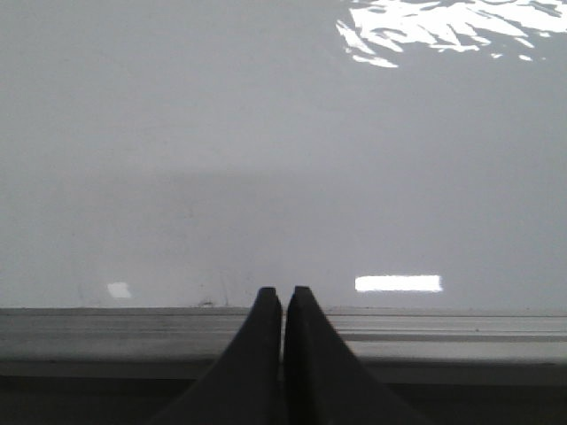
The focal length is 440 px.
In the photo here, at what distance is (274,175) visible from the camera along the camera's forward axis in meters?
0.19

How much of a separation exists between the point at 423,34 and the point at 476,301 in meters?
0.11

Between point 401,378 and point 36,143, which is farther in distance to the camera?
point 36,143

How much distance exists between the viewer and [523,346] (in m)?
0.17

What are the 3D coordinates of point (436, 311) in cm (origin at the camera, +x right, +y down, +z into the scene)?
(6.0, 4.6, 17.4)

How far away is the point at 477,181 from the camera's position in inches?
6.89

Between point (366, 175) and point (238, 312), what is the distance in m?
0.08

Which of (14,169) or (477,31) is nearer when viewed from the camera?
(477,31)

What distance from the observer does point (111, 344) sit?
0.617ft

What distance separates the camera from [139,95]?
0.646 ft

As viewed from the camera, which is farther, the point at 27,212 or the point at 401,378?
the point at 27,212

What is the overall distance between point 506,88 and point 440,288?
0.08 m

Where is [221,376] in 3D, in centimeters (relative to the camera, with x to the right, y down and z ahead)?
(-1.0, 3.0, 7.3)

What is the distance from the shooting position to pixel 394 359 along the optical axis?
6.73 inches

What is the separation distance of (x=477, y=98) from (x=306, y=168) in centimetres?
7.4

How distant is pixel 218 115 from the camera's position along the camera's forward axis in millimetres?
191

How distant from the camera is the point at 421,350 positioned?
171 millimetres
